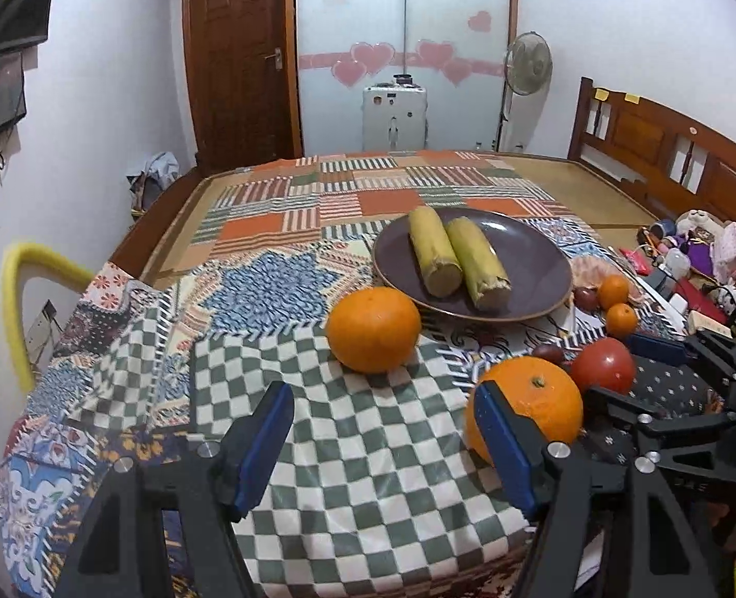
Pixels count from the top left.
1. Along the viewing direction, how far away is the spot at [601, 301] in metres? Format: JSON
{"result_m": 0.246}
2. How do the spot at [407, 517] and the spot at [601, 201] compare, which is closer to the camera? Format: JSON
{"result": "spot at [407, 517]"}
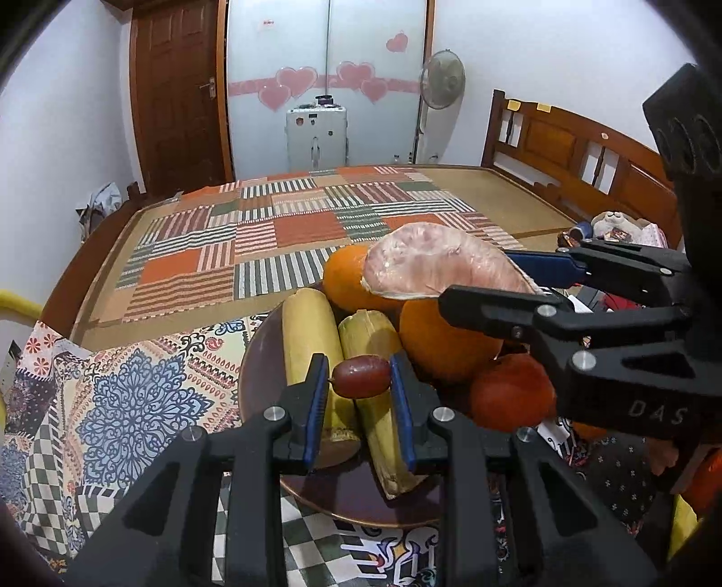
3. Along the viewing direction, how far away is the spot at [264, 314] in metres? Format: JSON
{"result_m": 0.232}
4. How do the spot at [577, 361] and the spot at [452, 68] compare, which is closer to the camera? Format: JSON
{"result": "spot at [577, 361]"}
